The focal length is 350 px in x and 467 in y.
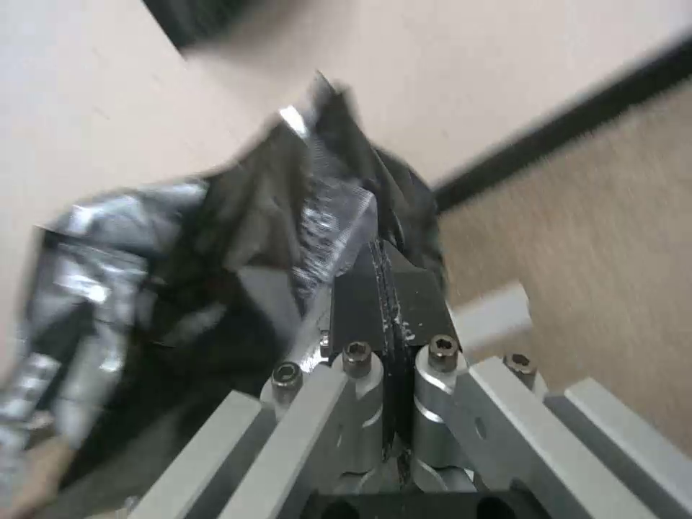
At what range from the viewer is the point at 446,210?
61.7 centimetres

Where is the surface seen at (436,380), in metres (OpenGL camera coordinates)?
(0.023, -0.024, -0.089)

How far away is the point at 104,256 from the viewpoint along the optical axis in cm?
23.2

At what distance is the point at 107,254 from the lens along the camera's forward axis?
9.16 inches

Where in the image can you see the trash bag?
(216,267)

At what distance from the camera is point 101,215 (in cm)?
23.2

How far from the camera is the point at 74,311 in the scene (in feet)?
0.734

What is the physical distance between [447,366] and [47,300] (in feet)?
0.832

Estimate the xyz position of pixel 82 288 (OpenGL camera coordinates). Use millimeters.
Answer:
(-173, -16, -226)

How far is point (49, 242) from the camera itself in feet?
0.723

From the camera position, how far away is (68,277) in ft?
0.736

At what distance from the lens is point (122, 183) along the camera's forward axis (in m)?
0.594
